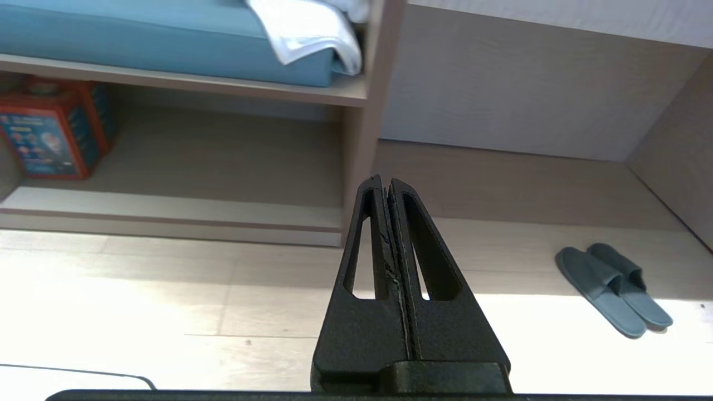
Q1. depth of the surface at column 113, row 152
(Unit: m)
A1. 0.971 m.

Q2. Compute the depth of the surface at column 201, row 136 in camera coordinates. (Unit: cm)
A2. 107.6 cm.

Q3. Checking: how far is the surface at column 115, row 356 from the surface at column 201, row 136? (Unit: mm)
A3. 631 mm.

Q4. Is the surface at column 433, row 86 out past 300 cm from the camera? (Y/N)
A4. N.

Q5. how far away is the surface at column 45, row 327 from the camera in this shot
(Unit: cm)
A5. 69.4 cm.

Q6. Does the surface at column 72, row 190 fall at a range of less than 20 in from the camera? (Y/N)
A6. N.

